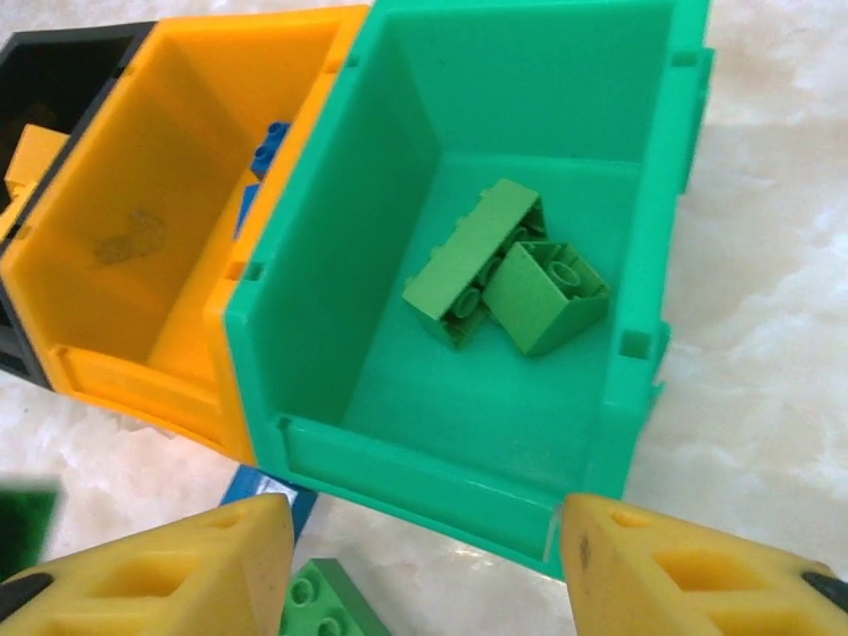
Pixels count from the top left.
If this photo were mirrored left to right, would the blue lego seen at (x=252, y=482) end up on the right half?
Yes.
If this photo were printed on thin paper and held up to a light, would the green lego seen at (x=543, y=294) look to the left or right of the blue lego seen at (x=252, y=482) when seen from the back?
Left.
Does a band rising from the image's bottom edge touch the blue lego seen at (x=252, y=482) before it touches the green brick seen at (x=325, y=606)?
No.
Would a robot be mistaken if it reported that the green lego seen at (x=543, y=294) appears left of the green brick seen at (x=325, y=606) in the camera image?
Yes.
Would the orange bin seen at (x=122, y=268) get closer to the centre if the camera's view shifted right?
No.
If y increases upward from the bottom of the image, is the y of the green brick seen at (x=325, y=606) minus the y of the green lego seen at (x=543, y=294) negative or positive?
Negative.
